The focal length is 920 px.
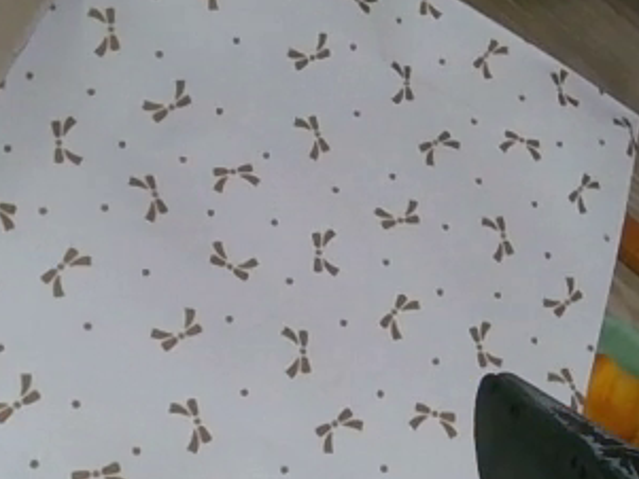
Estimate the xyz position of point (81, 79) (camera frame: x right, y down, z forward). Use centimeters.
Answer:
(-8.4, -5.7, 31.8)

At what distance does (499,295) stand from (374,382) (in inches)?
2.46

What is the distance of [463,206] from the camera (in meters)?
0.359

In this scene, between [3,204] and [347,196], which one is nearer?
[3,204]

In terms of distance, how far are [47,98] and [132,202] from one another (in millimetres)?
46

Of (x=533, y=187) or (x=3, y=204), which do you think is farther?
(x=533, y=187)

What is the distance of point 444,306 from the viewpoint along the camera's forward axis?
1.126 ft

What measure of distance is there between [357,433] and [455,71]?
6.07 inches

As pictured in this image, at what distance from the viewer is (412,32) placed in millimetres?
372

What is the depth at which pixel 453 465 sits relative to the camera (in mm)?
321

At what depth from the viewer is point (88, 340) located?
0.298m

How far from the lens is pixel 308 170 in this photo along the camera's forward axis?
0.346 meters

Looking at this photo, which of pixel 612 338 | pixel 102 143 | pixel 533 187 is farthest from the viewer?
pixel 612 338

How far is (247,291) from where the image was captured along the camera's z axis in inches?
12.70

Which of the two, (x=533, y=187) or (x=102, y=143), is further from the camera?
(x=533, y=187)

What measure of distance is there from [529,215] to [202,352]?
0.142m

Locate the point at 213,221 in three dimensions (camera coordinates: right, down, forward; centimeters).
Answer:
(-3.9, -0.6, 32.7)

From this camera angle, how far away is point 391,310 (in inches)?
13.26

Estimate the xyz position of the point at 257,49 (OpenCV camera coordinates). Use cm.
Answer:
(-2.3, -7.0, 33.7)

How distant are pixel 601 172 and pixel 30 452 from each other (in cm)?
24.8

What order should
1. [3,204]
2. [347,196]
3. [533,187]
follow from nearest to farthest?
[3,204] < [347,196] < [533,187]

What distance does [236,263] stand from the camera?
0.325 metres
